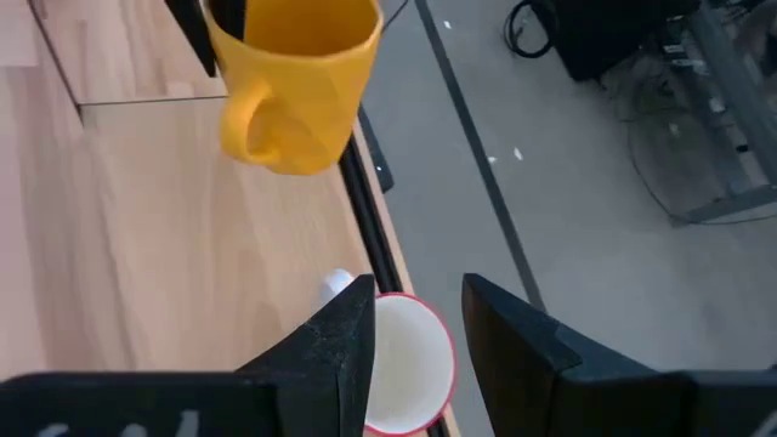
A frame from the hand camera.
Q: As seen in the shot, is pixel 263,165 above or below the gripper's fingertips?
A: In the shot, pixel 263,165 is above the gripper's fingertips.
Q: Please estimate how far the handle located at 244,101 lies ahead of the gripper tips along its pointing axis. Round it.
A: The handle located at 244,101 is 9 centimeters ahead.
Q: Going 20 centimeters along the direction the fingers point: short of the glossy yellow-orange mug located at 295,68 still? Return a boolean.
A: False
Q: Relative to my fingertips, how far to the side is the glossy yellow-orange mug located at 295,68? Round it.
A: Looks like 5 centimeters left.
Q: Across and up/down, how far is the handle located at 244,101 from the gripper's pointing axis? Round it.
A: It's 8 centimeters left and 4 centimeters up in the gripper's frame.
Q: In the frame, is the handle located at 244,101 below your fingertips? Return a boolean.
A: False.
